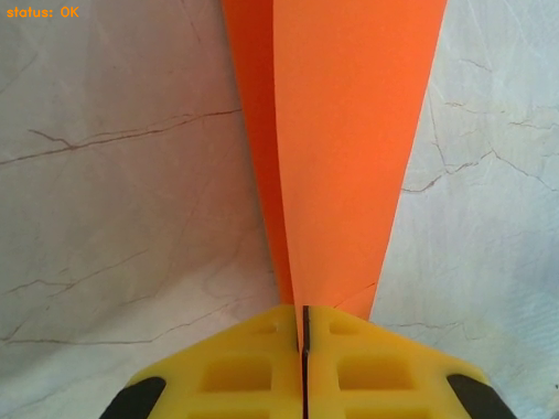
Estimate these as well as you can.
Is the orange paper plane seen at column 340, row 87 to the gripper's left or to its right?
right
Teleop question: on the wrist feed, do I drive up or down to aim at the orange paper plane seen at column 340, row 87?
up
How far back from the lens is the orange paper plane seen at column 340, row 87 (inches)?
4.9 inches
